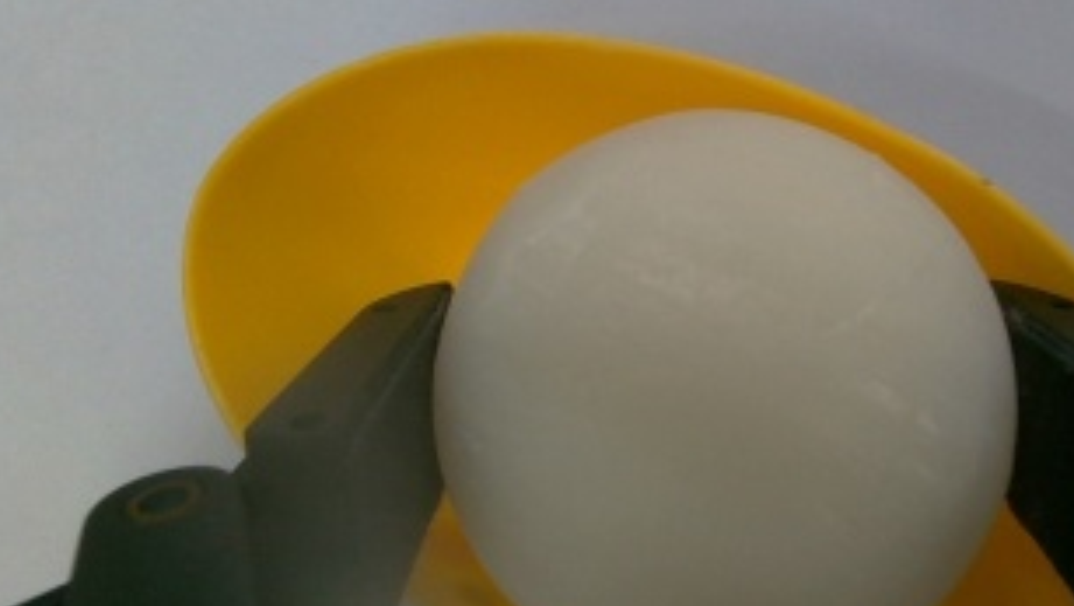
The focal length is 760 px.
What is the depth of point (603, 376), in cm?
7.5
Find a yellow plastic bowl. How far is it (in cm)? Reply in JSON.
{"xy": [355, 190], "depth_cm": 11.2}
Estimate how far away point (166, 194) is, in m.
0.17
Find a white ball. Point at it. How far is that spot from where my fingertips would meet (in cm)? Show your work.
Where the fingertips would meet: at (706, 327), depth ≈ 11.2 cm
White ball: at (725, 404), depth ≈ 7.4 cm
Forward = object depth - fingertip depth = 7.4 - 11.2 = -3.8 cm
Right of the fingertips ≈ -0.1 cm
Down from the fingertips ≈ 0.5 cm
Distance = √(forward² + right² + down²) = √((-3.8)² + (-0.1)² + 0.5²) = 3.8 cm
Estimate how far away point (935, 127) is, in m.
0.15
